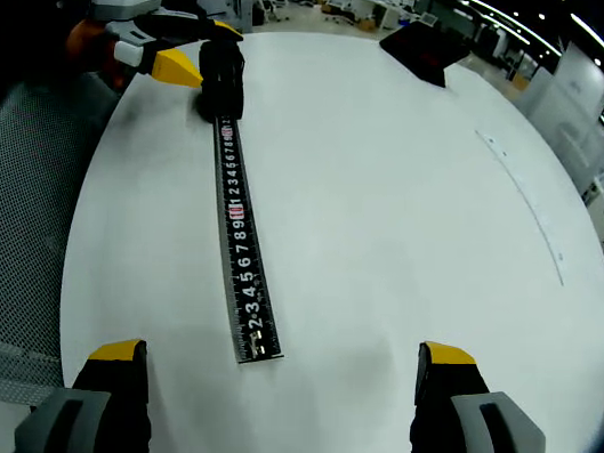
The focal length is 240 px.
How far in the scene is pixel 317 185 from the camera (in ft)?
0.673

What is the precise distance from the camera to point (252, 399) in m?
0.119

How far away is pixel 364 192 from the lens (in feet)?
0.682

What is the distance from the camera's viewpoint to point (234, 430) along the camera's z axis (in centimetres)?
10.6

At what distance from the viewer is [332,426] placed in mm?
115

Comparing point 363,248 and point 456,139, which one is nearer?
point 363,248

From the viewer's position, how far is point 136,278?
0.145 m

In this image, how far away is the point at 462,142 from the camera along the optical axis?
286 mm

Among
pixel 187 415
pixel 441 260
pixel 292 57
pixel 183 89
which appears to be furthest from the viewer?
pixel 292 57

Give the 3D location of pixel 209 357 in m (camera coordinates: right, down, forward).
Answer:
(-0.057, 0.083, 0.128)

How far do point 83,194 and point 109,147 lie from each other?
0.072m

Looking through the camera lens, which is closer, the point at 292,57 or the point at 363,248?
the point at 363,248

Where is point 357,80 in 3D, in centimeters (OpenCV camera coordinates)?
(9.2, -22.8, 32.3)

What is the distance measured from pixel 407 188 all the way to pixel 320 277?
126 millimetres

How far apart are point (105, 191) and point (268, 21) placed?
12.812ft

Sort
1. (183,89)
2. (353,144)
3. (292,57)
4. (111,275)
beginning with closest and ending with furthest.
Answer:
(111,275) < (353,144) < (183,89) < (292,57)

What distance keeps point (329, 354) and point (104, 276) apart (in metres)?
0.177

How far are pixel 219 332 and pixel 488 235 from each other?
0.886 ft

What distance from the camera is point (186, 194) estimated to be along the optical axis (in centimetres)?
18.7

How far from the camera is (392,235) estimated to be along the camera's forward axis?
0.622ft

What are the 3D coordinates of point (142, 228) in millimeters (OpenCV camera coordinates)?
(-129, 2, 166)

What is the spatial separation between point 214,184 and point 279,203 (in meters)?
0.060

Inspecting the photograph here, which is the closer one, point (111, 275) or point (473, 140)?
point (111, 275)
